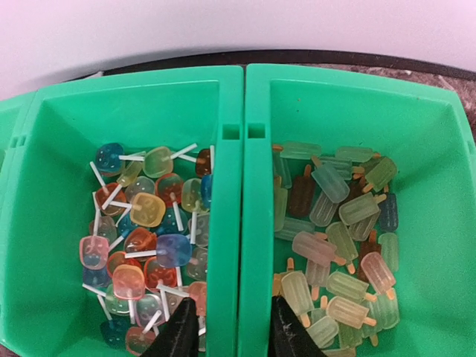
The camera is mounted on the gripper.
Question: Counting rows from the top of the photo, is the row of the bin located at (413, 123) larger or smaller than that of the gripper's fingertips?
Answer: Smaller.

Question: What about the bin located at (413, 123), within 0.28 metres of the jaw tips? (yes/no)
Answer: Yes.

